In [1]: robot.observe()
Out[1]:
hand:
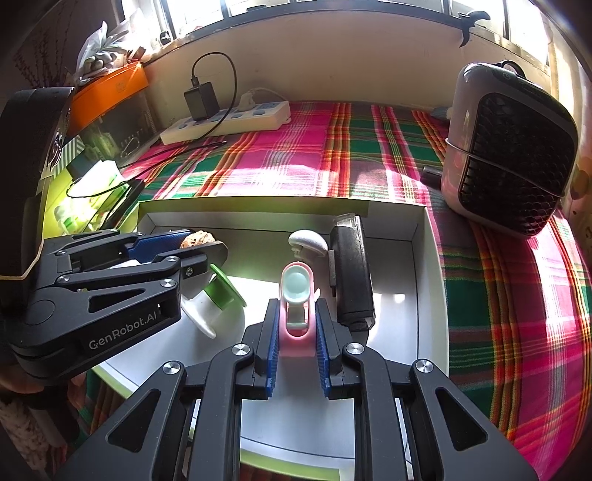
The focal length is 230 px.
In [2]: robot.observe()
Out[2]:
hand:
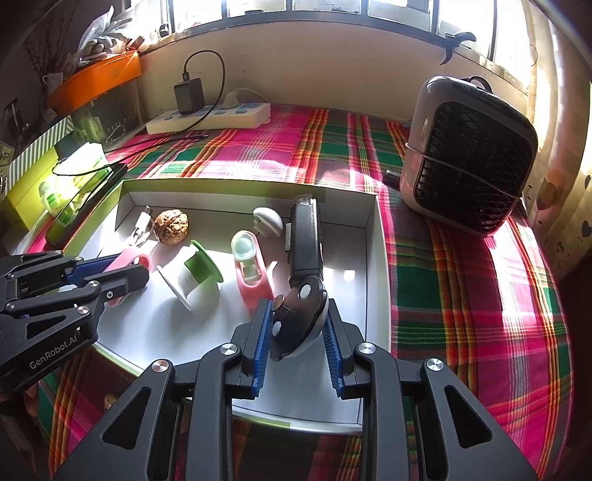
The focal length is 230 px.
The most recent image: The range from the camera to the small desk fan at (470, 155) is 12.5 centimeters.
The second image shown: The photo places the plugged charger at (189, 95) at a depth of 31.2 centimeters.
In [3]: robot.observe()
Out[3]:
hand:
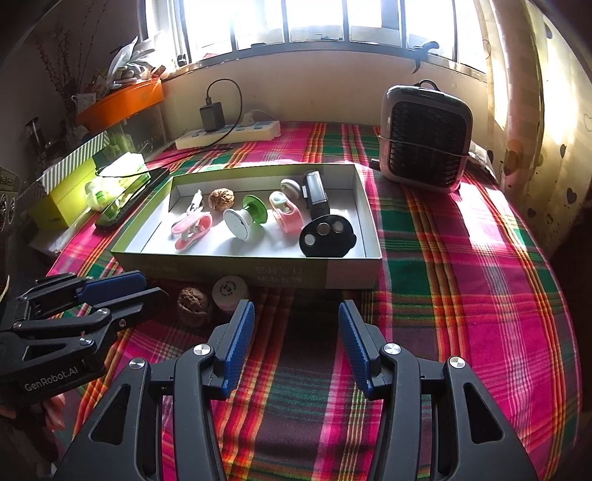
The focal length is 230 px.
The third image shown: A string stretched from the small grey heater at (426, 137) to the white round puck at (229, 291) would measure 26.2 centimeters.
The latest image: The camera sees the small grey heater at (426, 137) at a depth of 21.1 centimeters.
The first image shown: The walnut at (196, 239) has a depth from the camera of 15.2 centimeters.
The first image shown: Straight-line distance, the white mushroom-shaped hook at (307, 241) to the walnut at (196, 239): 8.0 centimeters.
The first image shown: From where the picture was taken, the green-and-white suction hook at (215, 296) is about 11.9 centimeters away.
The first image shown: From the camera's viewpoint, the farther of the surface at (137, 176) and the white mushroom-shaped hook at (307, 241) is the surface at (137, 176).
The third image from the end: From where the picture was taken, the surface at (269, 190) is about 21.1 centimeters away.
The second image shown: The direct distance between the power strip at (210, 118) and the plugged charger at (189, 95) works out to 7.5 centimeters.
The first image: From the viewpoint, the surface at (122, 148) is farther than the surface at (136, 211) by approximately 19.8 centimeters.
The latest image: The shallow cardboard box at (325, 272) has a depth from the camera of 15.7 centimeters.
